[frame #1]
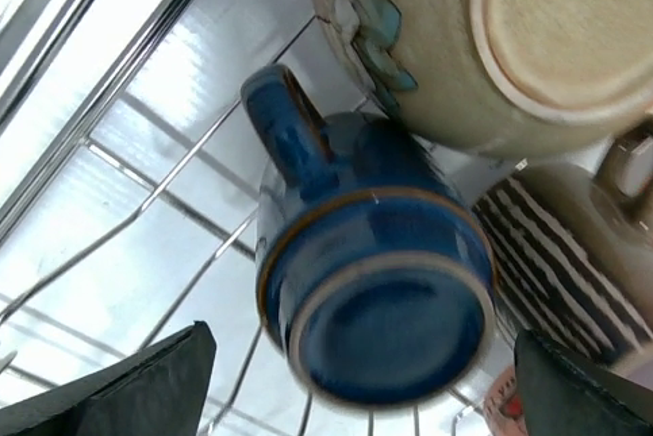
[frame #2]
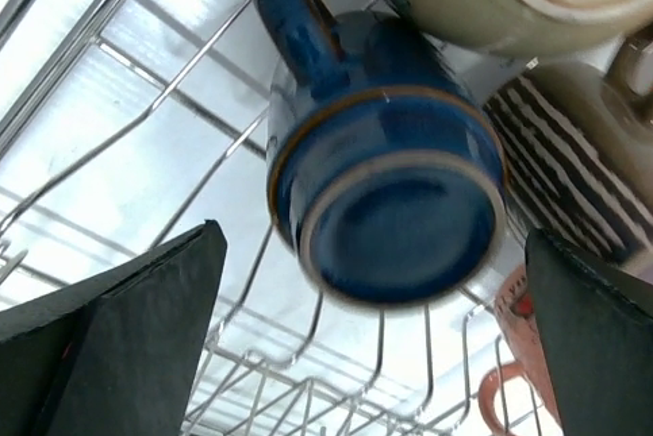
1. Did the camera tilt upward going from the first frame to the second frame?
no
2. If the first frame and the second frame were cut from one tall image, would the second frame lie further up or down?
down
